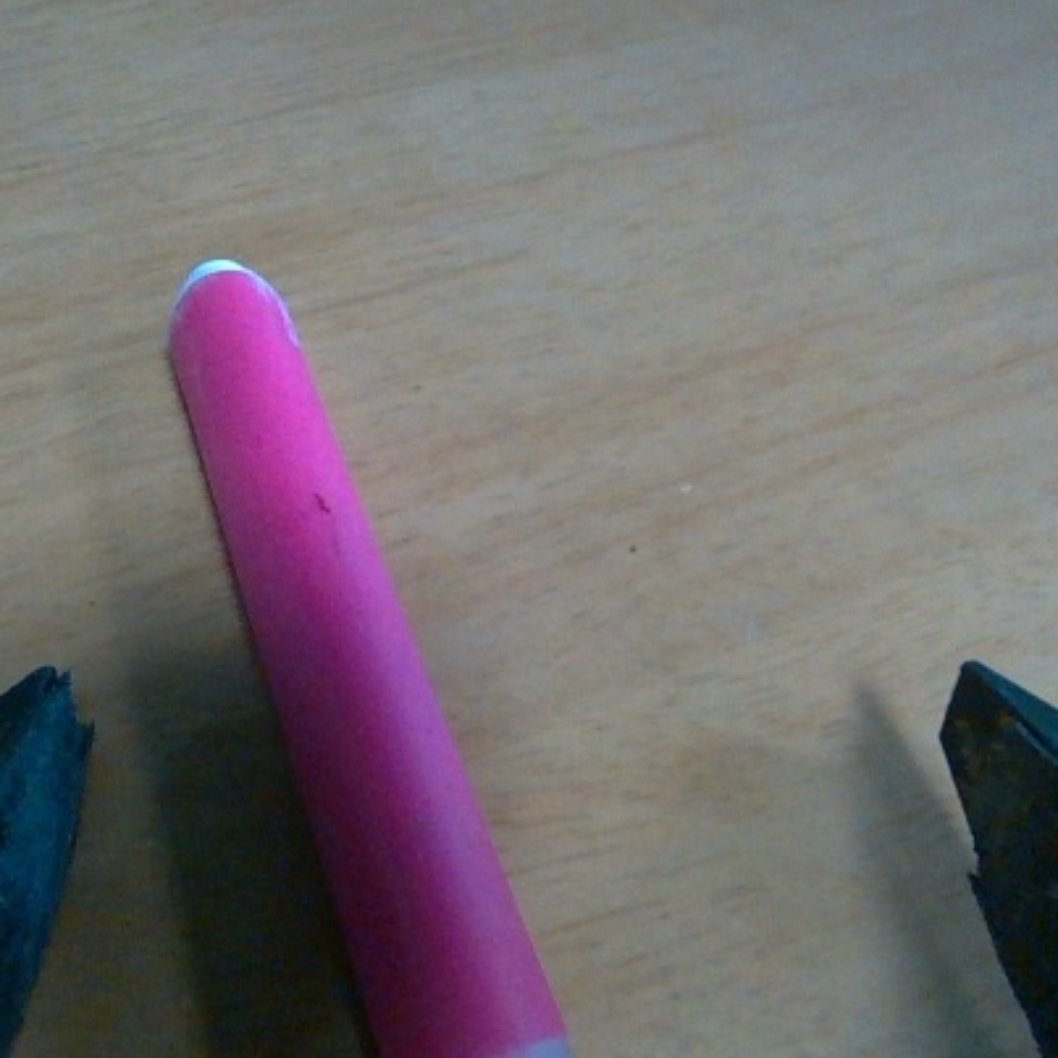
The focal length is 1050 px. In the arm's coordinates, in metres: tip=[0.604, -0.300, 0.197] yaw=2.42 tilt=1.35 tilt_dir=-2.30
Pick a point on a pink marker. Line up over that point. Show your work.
Pink marker: at (353, 707)
Where the gripper would land: (482, 776)
Error right in the image ≈ -0.014 m
Error up in the image ≈ -0.001 m
Image right, in the arm's axes = (cos(yaw), sin(yaw)) = (cos(2.42), sin(2.42)) = (-0.751, 0.661)
Image up, in the arm's axes = (-sin(yaw), cos(yaw)) = (-0.661, -0.751)
Move = error right × image right + error up × image up = -0.014 × (-0.751, 0.661) + (-0.001) × (-0.661, -0.751) = (0.011, -0.009) m
New position = tip + move = (0.604, -0.300) + (0.011, -0.009) = (0.615, -0.309) m
Length of the move = √(0.011² + (-0.009)²) = 0.014 m
Lined up before the move (within 0.02 m)? 0.014 < 0.02, so yes
